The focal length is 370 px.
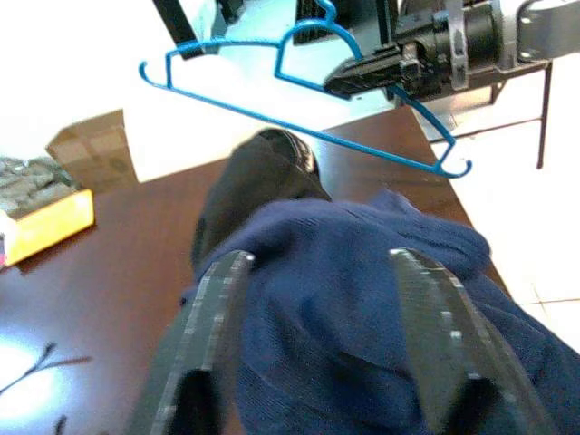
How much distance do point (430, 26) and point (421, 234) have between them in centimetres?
18.8

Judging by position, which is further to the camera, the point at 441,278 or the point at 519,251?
the point at 519,251

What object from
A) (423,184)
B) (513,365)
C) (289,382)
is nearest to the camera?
(513,365)

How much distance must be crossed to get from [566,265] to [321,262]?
3.730 ft

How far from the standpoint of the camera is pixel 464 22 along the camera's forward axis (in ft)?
0.858

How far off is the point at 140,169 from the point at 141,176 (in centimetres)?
1.9

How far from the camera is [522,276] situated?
40.28 inches

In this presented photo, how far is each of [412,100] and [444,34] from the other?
5.3 centimetres

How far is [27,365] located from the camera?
0.401m

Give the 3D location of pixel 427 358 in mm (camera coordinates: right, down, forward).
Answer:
(29, 31, 81)

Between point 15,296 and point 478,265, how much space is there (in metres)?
0.574

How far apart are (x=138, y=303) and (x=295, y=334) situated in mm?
329

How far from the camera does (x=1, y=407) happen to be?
373 mm

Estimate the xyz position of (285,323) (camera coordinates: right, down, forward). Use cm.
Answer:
(-0.4, 4.2, 14.7)

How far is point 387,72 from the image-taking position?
0.289 m

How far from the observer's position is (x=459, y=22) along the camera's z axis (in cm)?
26.0

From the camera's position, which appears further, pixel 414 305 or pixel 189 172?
pixel 189 172

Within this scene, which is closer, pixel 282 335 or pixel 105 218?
pixel 282 335

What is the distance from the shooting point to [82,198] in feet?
1.971

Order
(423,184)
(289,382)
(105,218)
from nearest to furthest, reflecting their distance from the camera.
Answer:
(289,382)
(423,184)
(105,218)

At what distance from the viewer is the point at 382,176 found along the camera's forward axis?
0.436m

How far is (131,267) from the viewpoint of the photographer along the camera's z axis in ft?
1.521

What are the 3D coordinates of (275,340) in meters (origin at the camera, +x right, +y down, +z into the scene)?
(-0.007, 0.048, 0.144)
